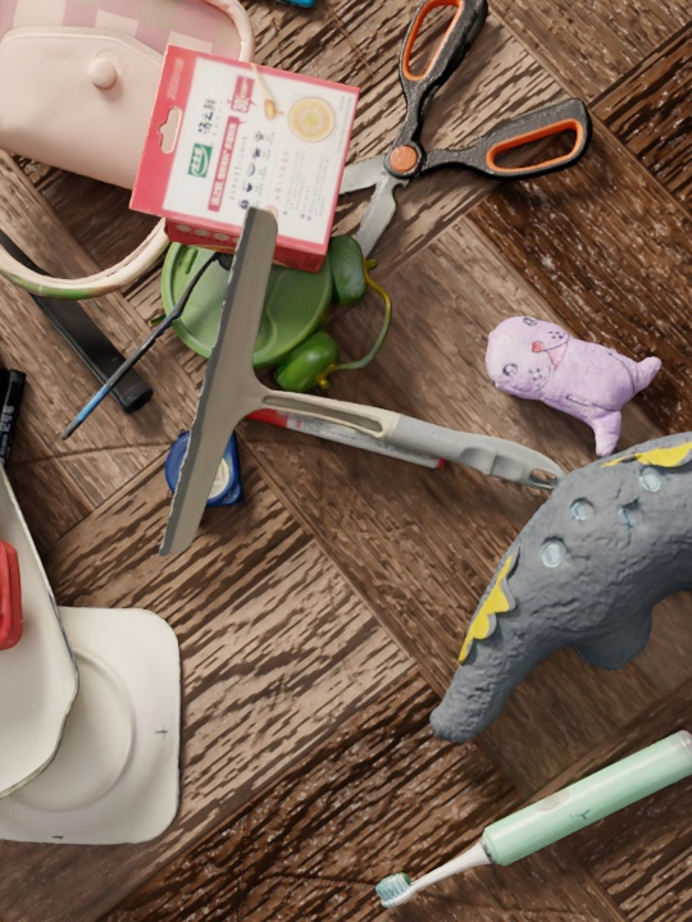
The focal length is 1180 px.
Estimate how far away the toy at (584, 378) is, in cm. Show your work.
Edge pixels: (490, 331), (624, 406)
True size parallel to the image plane ≈ 10.1 cm
Size in the image = sqrt((624 - 490)^2 + (406 - 331)^2) = 154 px
Distance from the camera = focal length * true size / size in the image = 1180 * 10.1 / 154 = 77.4 cm
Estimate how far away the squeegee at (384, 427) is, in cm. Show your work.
Edge pixels: (178, 476), (564, 476)
True size parallel to the image plane ≈ 25.3 cm
Size in the image = 564 - 178 = 386 px
Distance from the camera = focal length * true size / size in the image = 1180 * 25.3 / 386 = 77.3 cm
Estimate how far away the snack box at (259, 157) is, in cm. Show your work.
Edge pixels: (146, 132), (342, 177)
True size parallel to the image plane ≈ 12.8 cm
Size in the image = sqrt((342 - 146)^2 + (177 - 132)^2) = 201 px
Distance from the camera = focal length * true size / size in the image = 1180 * 12.8 / 201 = 75.1 cm
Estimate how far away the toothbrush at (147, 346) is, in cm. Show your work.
Edge pixels: (232, 255), (60, 437)
True size parallel to the image plane ≈ 16.7 cm
Size in the image = sqrt((232 - 60)^2 + (437 - 255)^2) = 250 px
Distance from the camera = focal length * true size / size in the image = 1180 * 16.7 / 250 = 78.8 cm
